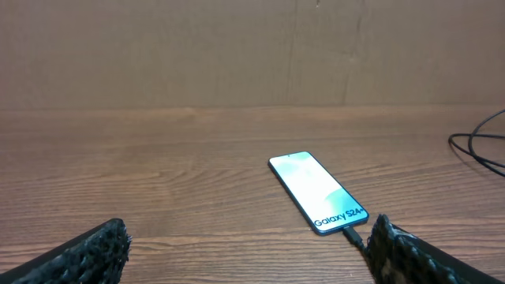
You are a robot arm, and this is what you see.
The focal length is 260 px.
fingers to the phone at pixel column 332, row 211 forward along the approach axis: 17.7 cm
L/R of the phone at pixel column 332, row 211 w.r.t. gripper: right
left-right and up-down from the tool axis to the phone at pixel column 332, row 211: 9.9 cm right, 14.4 cm down
